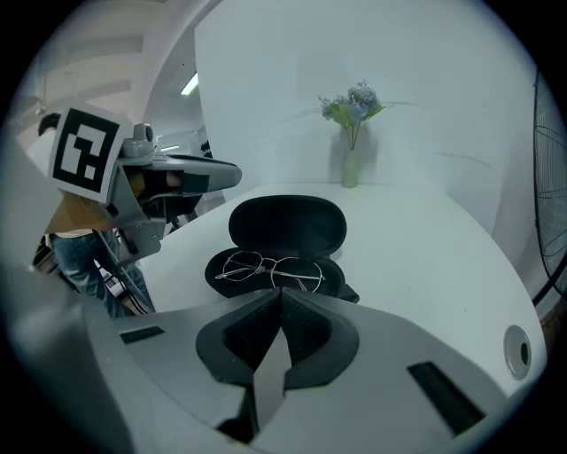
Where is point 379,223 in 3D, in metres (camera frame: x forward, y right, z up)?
(0.232, 0.194, 0.001)

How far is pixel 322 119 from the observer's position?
41.0 centimetres

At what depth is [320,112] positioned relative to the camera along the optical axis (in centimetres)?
40.0

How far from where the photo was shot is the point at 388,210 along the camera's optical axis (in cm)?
26.4

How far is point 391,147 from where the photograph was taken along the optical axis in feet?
1.111

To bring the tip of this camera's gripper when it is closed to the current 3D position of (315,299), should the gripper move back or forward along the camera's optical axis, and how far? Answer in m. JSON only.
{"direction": "back", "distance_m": 0.020}

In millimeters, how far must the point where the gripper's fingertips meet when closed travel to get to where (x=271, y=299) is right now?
15

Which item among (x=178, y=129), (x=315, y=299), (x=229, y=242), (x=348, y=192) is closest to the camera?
(x=315, y=299)

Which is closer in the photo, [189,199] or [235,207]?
[189,199]

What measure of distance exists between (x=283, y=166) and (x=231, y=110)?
450mm

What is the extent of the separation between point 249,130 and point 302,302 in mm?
747

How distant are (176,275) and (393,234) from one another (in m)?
0.383

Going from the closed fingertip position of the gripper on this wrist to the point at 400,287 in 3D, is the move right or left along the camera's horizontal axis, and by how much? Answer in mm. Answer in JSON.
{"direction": "right", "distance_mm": 143}

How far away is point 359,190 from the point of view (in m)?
0.400

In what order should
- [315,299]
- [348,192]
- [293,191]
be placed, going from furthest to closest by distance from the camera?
[293,191]
[348,192]
[315,299]

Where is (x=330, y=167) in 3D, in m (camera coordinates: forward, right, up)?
(0.486, 0.188, 0.221)

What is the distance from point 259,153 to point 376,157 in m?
0.519

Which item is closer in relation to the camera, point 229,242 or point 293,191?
point 229,242

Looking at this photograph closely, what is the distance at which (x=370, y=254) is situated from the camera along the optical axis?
0.561 feet

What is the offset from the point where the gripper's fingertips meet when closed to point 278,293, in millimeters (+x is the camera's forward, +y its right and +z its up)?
(-6, 4, -3)

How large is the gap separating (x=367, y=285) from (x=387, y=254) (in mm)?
67

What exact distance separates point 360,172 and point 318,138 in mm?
202

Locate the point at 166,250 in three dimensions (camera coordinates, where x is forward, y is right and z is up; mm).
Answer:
(260, -276, -65)

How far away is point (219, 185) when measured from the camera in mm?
140

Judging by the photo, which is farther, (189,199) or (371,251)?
(371,251)

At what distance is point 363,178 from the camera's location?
0.436 meters

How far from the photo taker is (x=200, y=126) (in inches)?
142.63
